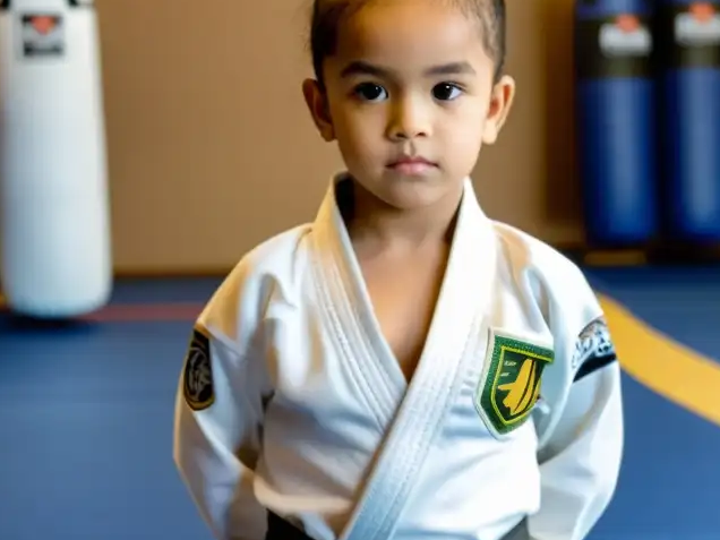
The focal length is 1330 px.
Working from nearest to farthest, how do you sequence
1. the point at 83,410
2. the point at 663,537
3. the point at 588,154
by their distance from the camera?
the point at 663,537 < the point at 83,410 < the point at 588,154

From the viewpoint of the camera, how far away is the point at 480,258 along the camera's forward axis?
183 centimetres

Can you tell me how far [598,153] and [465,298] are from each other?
4.96 metres

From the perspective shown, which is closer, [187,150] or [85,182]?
[85,182]

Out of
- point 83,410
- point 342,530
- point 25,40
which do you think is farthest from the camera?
point 25,40

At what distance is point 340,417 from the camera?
1.74 metres

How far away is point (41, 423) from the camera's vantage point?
3.93 meters

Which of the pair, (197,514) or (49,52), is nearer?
(197,514)

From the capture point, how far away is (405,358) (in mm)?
1787

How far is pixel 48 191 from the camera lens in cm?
542

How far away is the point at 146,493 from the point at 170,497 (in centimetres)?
7

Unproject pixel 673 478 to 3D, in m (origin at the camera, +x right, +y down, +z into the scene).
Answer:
(0.78, 0.52, 3.27)

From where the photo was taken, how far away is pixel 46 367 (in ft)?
15.5

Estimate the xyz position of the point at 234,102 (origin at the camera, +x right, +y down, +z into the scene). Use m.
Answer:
(-0.64, -0.86, 6.89)

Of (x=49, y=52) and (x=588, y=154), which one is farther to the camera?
(x=588, y=154)

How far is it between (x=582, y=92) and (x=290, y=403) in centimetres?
519

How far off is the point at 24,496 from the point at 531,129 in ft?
14.3

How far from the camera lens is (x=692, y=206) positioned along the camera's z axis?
21.5ft

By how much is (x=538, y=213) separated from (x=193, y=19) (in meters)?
2.07

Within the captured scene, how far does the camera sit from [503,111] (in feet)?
6.11

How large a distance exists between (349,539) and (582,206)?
5403mm

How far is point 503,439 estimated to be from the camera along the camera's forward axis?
1.80 metres

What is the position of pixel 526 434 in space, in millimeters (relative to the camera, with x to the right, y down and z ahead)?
(236, 232, 1869)
